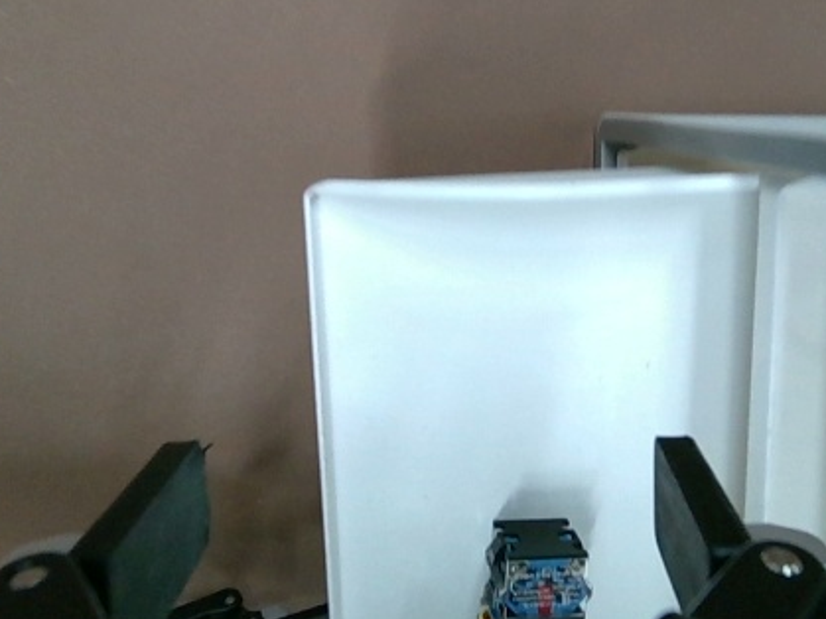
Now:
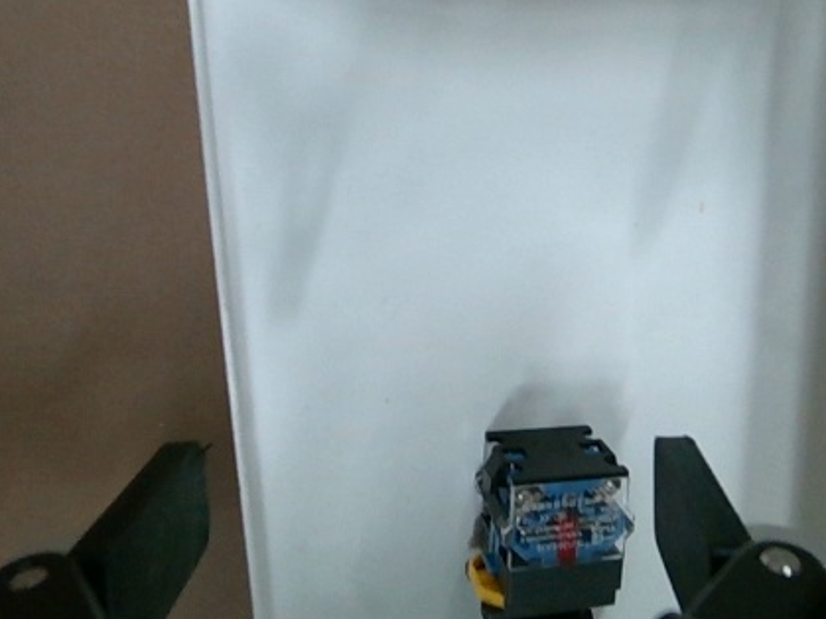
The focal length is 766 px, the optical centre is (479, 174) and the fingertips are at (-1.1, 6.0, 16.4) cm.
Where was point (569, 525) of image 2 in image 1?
[546, 590]
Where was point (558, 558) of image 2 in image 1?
[539, 613]
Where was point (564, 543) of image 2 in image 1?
[543, 602]
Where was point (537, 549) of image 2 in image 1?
[524, 606]
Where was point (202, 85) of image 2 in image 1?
[318, 293]
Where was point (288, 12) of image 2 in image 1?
[375, 247]
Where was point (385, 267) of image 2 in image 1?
[427, 405]
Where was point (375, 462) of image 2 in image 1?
[416, 539]
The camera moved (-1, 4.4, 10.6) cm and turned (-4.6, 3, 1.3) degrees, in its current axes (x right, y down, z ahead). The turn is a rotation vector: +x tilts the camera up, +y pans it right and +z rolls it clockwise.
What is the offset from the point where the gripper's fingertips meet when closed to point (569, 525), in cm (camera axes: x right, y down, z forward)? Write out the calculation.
Match in image 1: (546, 590)
Lens distortion: small
Without the rotation = (546, 590) rotated by (4.6, -3, -1.3) degrees = (512, 511)
Parallax in x = 512 - 569 = -57 px
Pixels from centre = 512 - 479 = 33 px
Depth = (focal length × move right - pixels from centre × move ahead) / parallax = (766 × (-1) - 33 × 10.6) / (-57) = (-766 - 349.8) / (-57) = -1115.8 / (-57) = 19.6 cm
Right of the camera = (x - centre x) × depth / focal length = (569 - 479) × 19.6 / 766 = 2.3 cm
Down from the camera = (y - centre y) × depth / focal length = (525 - 174) × 19.6 / 766 = 9.0 cm
Offset = (right, down, depth) - fingertips = (2.3, 9.0, 19.6) - (-1.1, 6.0, 16.4) = (3.4, 3.0, 3.2) cm
Is that point where the fingertips would close? no
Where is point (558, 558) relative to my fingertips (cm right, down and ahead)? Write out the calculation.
Match in image 1: (539, 613)
Lens distortion: small
Without the rotation = (539, 613) rotated by (4.6, -3, -1.3) degrees = (506, 533)
Parallax in x = 506 - 558 = -52 px
Pixels from centre = 506 - 479 = 27 px
Depth = (focal length × move right - pixels from centre × move ahead) / parallax = (766 × (-1) - 27 × 10.6) / (-52) = (-766 - 286.2) / (-52) = -1052.2 / (-52) = 20.2 cm
Right of the camera = (x - centre x) × depth / focal length = (558 - 479) × 20.2 / 766 = 2.1 cm
Down from the camera = (y - centre y) × depth / focal length = (558 - 174) × 20.2 / 766 = 10.1 cm
Offset = (right, down, depth) - fingertips = (2.1, 10.1, 20.2) - (-1.1, 6.0, 16.4) = (3.2, 4.1, 3.8) cm
Is that point where the fingertips would close? no
